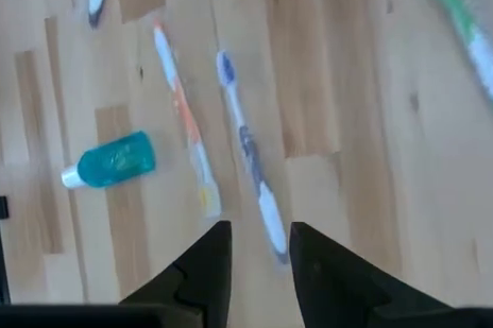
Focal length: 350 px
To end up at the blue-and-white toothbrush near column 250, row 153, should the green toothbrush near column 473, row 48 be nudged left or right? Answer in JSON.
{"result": "left"}
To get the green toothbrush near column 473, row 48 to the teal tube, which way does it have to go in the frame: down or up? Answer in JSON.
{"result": "down"}
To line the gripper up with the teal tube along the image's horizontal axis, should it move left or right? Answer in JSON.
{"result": "left"}
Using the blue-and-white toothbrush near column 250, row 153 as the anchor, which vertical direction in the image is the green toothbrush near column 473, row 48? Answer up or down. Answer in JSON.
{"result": "up"}
